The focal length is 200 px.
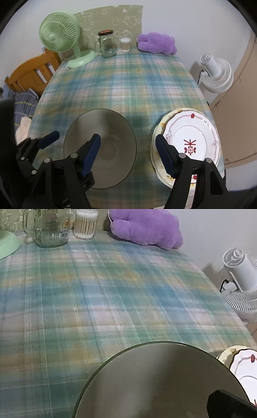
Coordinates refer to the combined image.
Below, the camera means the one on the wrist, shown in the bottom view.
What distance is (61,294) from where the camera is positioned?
0.31 metres

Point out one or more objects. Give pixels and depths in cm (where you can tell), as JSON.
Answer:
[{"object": "grey bowl", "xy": [136, 406]}, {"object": "purple toy", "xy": [146, 225], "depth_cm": 52.2}, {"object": "jar", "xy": [51, 218], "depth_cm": 38.0}]

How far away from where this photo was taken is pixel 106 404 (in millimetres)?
119

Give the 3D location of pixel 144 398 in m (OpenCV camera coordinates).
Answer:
(0.013, 0.060, 0.138)

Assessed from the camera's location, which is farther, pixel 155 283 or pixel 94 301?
pixel 155 283

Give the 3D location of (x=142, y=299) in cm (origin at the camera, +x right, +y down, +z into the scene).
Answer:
(2.5, -2.6, 35.8)

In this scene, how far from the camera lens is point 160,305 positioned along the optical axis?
1.184 feet

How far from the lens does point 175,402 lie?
0.14m

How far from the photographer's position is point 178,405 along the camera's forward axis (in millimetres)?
142

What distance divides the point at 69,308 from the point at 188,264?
39.2 cm

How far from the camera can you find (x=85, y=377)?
0.714 feet

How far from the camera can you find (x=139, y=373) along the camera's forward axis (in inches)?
5.38

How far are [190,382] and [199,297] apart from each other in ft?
1.05

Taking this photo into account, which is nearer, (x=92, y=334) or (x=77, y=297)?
(x=92, y=334)

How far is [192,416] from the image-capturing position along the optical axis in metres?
0.14

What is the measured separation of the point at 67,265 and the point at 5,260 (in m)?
0.13

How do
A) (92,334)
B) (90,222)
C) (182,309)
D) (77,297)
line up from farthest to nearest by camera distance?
(90,222) → (182,309) → (77,297) → (92,334)

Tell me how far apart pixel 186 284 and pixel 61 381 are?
1.158 ft
